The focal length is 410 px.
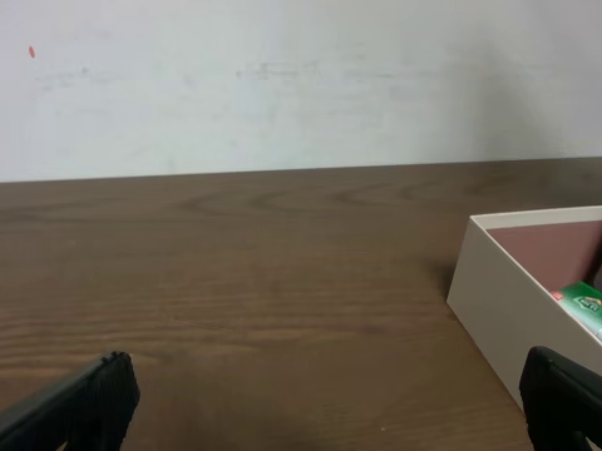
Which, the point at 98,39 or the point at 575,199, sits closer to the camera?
the point at 98,39

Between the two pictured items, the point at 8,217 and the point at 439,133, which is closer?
the point at 8,217

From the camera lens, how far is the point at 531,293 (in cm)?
25.3

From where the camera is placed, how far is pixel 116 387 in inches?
3.44

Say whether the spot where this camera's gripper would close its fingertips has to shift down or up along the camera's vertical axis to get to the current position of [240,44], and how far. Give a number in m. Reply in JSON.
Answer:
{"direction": "up", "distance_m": 0.257}

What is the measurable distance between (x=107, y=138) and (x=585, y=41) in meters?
0.683

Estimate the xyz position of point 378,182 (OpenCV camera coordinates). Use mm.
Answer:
(111, -62, 580)

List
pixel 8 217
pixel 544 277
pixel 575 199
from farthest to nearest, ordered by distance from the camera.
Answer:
pixel 575 199 → pixel 8 217 → pixel 544 277

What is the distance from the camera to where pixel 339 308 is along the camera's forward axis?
0.361 metres

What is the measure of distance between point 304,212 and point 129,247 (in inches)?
7.88

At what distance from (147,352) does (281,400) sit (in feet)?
0.368

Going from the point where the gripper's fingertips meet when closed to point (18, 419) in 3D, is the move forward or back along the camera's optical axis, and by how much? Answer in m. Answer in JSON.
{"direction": "back", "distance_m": 0.028}

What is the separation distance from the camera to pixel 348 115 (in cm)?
57.3

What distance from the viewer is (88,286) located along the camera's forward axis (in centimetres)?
38.1

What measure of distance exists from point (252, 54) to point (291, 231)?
231 millimetres

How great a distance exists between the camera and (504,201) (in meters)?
0.549

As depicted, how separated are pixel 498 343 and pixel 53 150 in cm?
55.7

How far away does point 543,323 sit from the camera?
9.57 inches

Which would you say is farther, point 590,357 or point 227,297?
point 227,297

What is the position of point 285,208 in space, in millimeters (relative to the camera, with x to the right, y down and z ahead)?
(-19, -21, 509)

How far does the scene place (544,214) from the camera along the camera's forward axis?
34.0cm

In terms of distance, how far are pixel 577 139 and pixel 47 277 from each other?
0.770m

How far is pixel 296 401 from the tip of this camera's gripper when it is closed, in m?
0.207

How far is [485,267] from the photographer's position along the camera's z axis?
0.302 meters

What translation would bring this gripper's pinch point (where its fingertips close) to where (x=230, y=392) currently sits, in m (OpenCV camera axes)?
(-0.053, 0.084, 0.192)

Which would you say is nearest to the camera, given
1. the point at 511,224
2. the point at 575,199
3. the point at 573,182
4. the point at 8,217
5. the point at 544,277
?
the point at 511,224

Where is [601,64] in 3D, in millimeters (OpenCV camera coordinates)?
(454, -244, 589)
